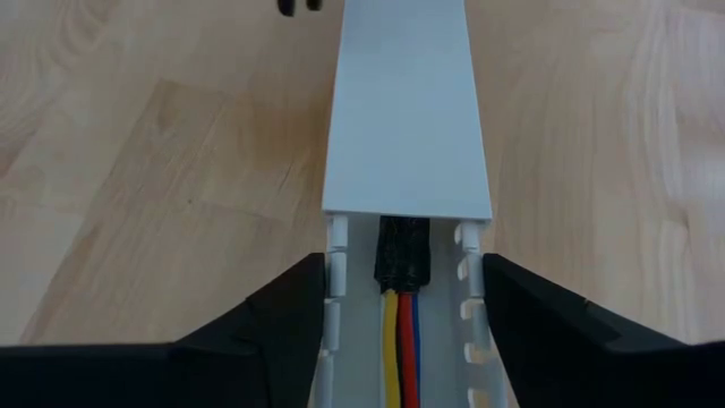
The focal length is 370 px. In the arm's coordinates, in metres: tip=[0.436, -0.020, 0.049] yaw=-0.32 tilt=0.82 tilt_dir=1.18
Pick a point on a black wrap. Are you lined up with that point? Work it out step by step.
Black wrap: at (403, 260)
Spot straight below the gripper: (392, 283)
Error right in the picture ≈ 0.004 m
Error up in the picture ≈ 0.008 m
Picture right, in the arm's axes = (cos(yaw), sin(yaw)) = (cos(-0.32), sin(-0.32)) = (0.949, -0.315)
Picture up, in the arm's axes = (-sin(yaw), cos(yaw)) = (0.315, 0.949)
Move = error right × picture right + error up × picture up = 0.004 × (0.949, -0.315) + 0.008 × (0.315, 0.949) = (0.006, 0.006) m
Target = tip + move = (0.436, -0.020) + (0.006, 0.006) = (0.442, -0.014) m
Length of the move = √(0.006² + 0.006²) = 0.008 m
Lined up (within 0.02 m)? 0.008 < 0.02, so yes
